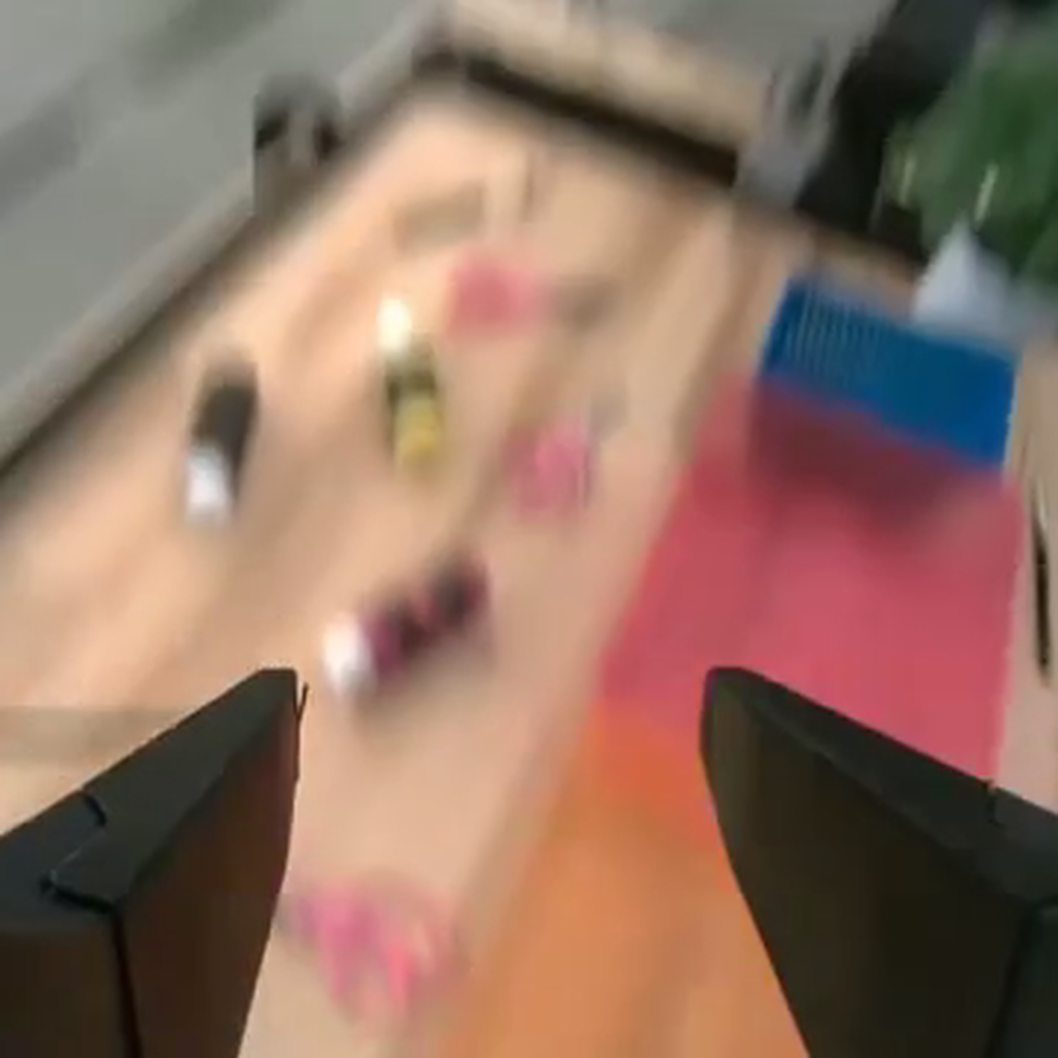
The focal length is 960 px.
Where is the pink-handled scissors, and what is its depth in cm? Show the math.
Pixel: (368, 924)
Edge pixels: (335, 886), (422, 997)
Size in pixels = sqrt((422 - 335)**2 + (997 - 886)**2) = 141 px
True size ~ 6.1 cm
Distance = focal length * true size / size in pixels = 960 * 6.1 / 141 = 41.5 cm
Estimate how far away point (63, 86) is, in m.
2.294
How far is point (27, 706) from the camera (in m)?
0.467
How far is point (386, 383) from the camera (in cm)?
59.7
